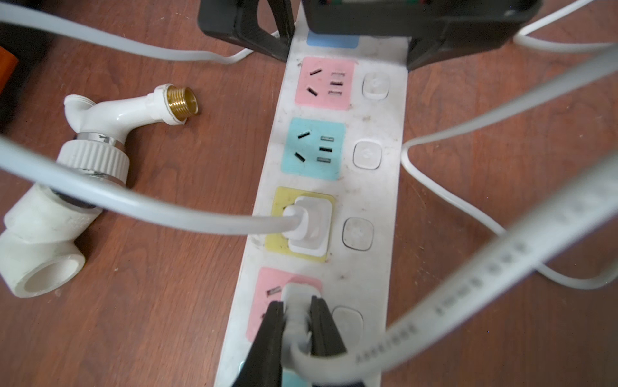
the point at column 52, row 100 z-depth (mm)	194
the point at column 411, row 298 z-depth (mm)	131
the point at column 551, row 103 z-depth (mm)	149
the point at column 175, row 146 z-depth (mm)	170
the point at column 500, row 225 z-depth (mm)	134
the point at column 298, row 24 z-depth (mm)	140
